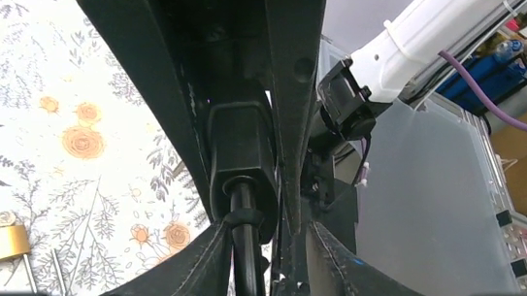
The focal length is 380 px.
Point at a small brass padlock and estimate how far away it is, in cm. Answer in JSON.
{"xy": [4, 244], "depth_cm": 31.2}
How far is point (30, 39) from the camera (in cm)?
43.1
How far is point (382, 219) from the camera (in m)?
0.59
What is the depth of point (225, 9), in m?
0.14
